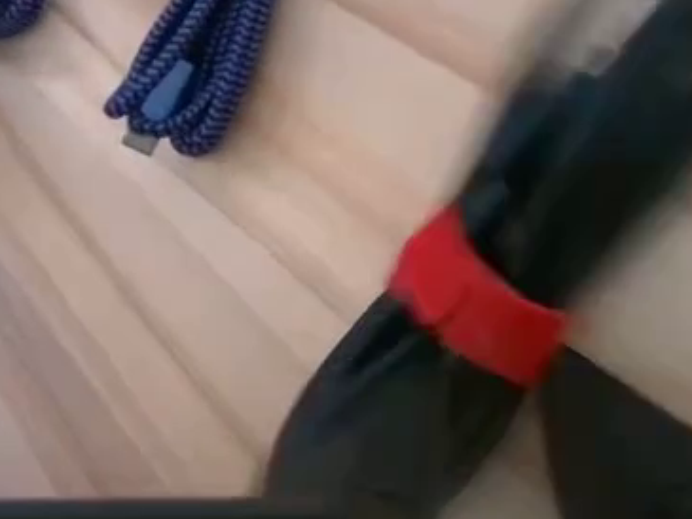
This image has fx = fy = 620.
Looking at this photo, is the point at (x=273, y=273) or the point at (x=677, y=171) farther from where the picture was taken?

the point at (x=273, y=273)

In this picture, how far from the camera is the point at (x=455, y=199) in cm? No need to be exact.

10cm

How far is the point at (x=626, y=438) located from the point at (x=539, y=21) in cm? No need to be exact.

9cm

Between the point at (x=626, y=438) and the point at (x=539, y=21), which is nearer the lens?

the point at (x=626, y=438)

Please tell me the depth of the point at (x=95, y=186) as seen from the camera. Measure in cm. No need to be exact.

17cm

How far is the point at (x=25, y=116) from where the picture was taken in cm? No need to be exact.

19cm

